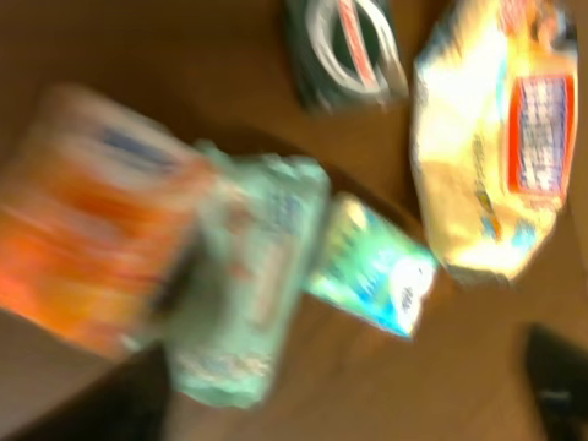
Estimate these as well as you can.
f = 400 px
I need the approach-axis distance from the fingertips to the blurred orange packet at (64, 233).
53 millimeters
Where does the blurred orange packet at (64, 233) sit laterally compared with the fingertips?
97 millimeters to the left
